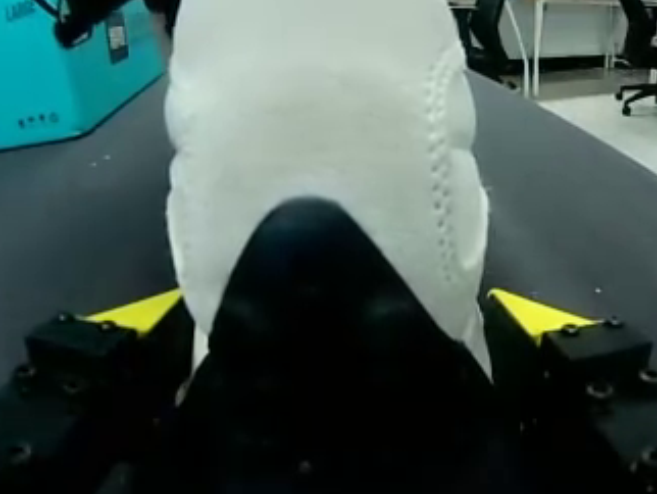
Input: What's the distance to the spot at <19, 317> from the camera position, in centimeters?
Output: about 14.9 cm
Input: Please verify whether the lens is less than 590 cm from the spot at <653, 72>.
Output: yes
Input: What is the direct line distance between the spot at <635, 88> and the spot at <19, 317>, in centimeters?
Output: about 324.0 cm
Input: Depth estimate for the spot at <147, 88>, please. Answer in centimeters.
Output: about 49.2 cm
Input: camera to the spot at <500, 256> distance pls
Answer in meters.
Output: about 0.165 m
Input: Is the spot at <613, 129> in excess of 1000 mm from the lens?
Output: yes
